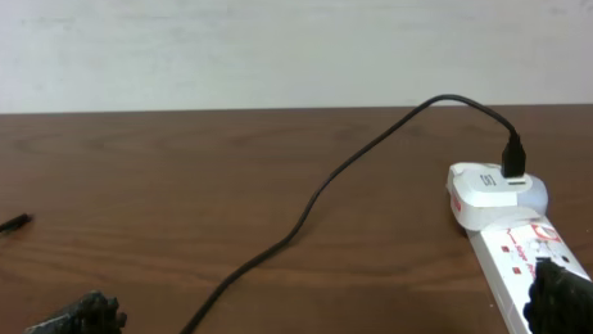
need distance point (311, 317) to point (27, 116)
A: 23.3 inches
B: 47.8 inches

A: 23.3 inches

Looking at this photo, what's the depth of point (284, 104)?
A: 7.0 inches
B: 13.0 inches
C: 24.1 inches
D: 44.8 inches

C: 24.1 inches

From where this photo was taken, how far away is point (353, 293)?
A: 4.4 inches
B: 7.3 inches
C: 12.3 inches

C: 12.3 inches

Estimate how far from the lens point (508, 211) is.
A: 7.2 inches
B: 12.2 inches

B: 12.2 inches

how far away is point (485, 91) from the camera in this shot
A: 22.7 inches
B: 16.1 inches

A: 22.7 inches

What is the distance between the camera and point (311, 317)?
A: 11.6 inches
B: 28.7 inches
C: 18.3 inches
D: 45.2 inches

A: 11.6 inches

How much farther from the viewer is point (27, 116) than point (380, 280)?
A: 23.0 inches
B: 13.2 inches
C: 40.2 inches
D: 7.5 inches

B: 13.2 inches

What is the Euclidean distance between point (353, 293) and point (485, 91)?
A: 15.8 inches
B: 9.1 inches

A: 15.8 inches

